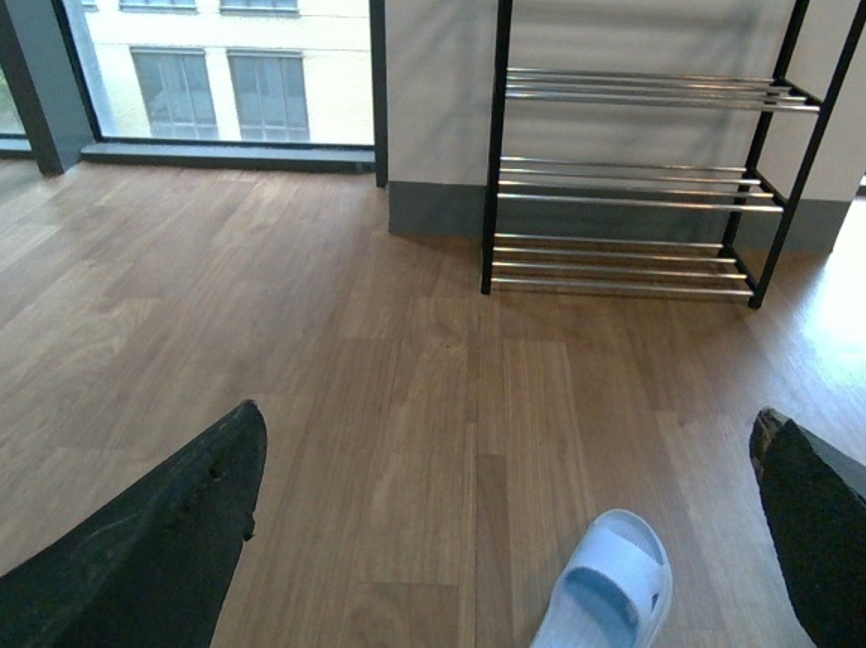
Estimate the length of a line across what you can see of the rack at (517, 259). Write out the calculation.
Real span ≈ 47.1 cm
Edges: (493, 101), (828, 119)
Span in pixels = sqrt((828 - 493)^2 + (119 - 101)^2) = 335 px
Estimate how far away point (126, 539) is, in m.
0.067
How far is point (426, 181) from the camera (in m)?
1.180
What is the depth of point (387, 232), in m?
1.269
